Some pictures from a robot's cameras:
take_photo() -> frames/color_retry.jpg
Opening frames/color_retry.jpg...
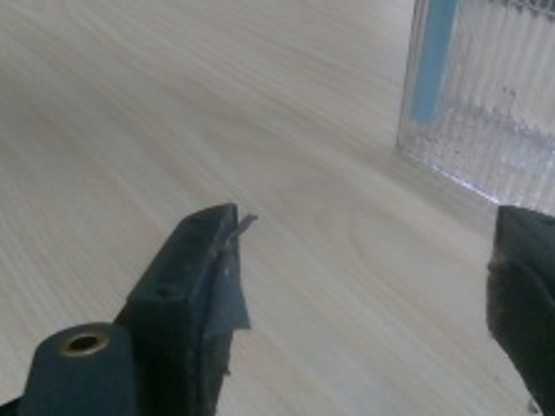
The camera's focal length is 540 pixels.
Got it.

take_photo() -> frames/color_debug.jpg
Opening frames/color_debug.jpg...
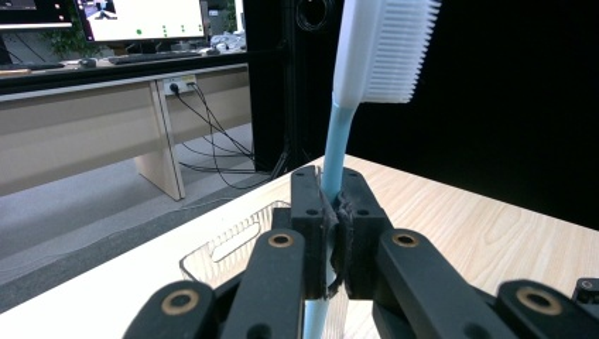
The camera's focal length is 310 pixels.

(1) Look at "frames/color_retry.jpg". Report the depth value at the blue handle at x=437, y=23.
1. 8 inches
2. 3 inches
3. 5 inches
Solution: 1. 8 inches
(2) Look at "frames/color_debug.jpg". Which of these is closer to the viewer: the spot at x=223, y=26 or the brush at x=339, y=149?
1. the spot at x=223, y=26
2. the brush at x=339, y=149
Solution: 2. the brush at x=339, y=149
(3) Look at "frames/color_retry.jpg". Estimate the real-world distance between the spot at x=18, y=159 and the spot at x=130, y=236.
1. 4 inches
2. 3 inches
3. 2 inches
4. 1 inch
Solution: 2. 3 inches
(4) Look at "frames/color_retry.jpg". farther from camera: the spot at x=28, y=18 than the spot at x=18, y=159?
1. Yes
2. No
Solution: 1. Yes
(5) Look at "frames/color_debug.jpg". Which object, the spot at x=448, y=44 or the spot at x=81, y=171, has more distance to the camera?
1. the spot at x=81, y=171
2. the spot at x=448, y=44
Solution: 1. the spot at x=81, y=171
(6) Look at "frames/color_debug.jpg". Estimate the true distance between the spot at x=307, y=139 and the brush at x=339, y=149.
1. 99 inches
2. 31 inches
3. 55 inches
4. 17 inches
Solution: 3. 55 inches
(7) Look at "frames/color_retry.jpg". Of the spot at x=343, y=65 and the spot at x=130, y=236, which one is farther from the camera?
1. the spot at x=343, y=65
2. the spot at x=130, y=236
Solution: 1. the spot at x=343, y=65
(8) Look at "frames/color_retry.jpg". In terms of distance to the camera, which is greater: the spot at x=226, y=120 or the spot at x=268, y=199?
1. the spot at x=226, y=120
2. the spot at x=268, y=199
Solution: 1. the spot at x=226, y=120
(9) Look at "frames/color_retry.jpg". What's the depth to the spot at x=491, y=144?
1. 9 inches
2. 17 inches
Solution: 1. 9 inches
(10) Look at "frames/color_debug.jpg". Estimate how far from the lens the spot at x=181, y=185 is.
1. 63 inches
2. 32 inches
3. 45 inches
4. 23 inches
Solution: 1. 63 inches
